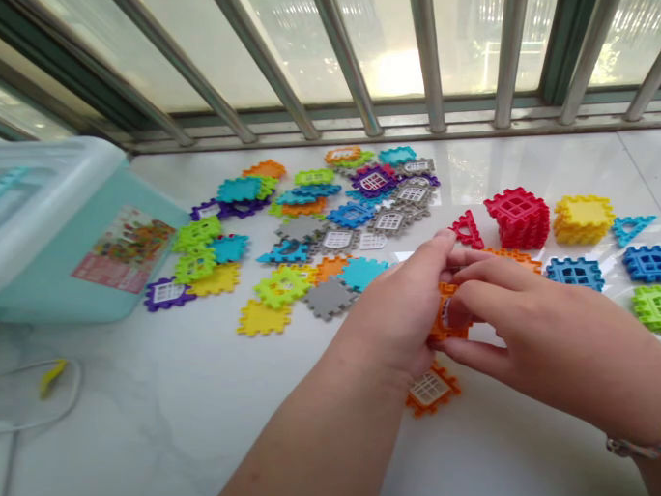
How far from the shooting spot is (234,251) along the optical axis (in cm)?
43.0

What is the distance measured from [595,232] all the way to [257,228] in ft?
1.371

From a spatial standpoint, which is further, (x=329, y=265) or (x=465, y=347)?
(x=329, y=265)

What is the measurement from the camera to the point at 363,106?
0.473 m

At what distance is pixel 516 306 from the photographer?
0.428ft

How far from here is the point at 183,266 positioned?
17.66 inches

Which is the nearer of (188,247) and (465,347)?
(465,347)

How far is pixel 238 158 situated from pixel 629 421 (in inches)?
25.36

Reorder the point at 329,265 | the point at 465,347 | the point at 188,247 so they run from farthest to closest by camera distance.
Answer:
1. the point at 188,247
2. the point at 329,265
3. the point at 465,347

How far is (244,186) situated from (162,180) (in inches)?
8.87

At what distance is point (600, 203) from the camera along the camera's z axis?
0.832ft

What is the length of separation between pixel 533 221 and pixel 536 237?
36mm

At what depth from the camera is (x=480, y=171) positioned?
23.671ft

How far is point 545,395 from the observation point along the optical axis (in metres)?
0.118

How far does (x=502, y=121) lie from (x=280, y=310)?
1.500 ft

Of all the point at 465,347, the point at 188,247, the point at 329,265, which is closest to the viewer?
the point at 465,347

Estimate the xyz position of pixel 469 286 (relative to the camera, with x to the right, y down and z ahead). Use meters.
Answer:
(0.082, 0.030, 0.169)

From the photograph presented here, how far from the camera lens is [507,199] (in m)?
0.274

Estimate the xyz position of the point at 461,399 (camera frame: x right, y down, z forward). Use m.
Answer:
(0.105, 0.174, 0.224)

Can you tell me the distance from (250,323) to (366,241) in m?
0.170

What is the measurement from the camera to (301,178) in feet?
1.606

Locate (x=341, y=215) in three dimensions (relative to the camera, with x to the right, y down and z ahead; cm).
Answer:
(1.7, -5.4, 41.9)
